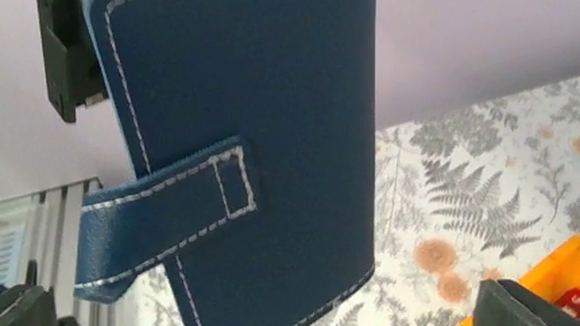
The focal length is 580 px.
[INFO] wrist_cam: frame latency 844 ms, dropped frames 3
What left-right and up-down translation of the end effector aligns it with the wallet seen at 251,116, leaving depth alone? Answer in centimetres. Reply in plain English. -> 0.5 cm left and 1.2 cm up in the end effector's frame.
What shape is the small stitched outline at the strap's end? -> Rectangle
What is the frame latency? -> The frame latency is 844 ms.
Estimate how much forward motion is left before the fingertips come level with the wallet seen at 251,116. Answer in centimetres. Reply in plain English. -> It's 5.0 cm.
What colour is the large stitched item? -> The large stitched item is dark blue.
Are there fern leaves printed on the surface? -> Yes, there are fern leaves.
